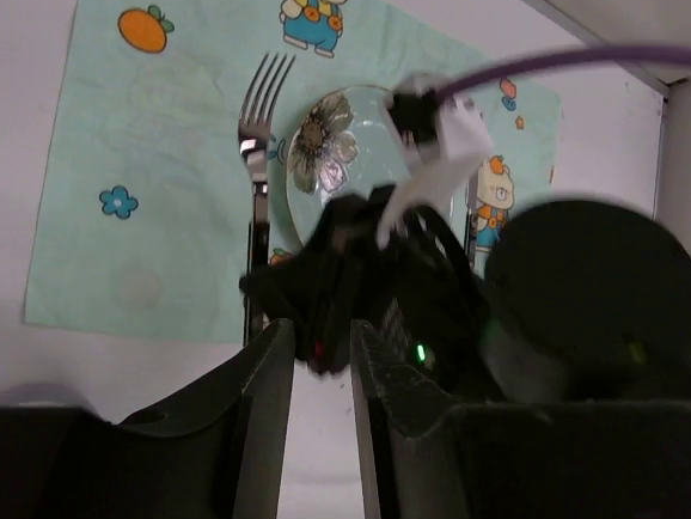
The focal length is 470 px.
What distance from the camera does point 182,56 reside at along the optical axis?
1.246 ft

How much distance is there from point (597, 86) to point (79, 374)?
74.8 centimetres

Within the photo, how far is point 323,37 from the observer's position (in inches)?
17.68

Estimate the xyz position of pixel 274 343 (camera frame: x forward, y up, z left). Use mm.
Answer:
(117, -21, 18)

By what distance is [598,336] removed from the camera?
0.126 meters

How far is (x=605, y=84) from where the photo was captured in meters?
0.705

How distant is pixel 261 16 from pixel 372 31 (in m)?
0.120

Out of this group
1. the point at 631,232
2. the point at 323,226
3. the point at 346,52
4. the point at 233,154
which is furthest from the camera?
the point at 346,52

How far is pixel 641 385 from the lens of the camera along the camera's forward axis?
0.416 ft

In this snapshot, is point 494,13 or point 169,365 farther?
point 494,13

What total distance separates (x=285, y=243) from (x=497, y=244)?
296mm

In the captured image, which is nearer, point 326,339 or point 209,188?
point 326,339

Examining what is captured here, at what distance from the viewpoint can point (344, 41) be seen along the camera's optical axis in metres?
0.461

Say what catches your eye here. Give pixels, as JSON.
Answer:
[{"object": "glass plate", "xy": [359, 114]}]

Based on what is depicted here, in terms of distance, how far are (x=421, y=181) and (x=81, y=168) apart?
0.265 m

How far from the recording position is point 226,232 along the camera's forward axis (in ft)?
1.300

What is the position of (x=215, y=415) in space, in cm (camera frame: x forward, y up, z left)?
(7.2, -2.5, 2.0)

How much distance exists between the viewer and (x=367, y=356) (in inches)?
4.16
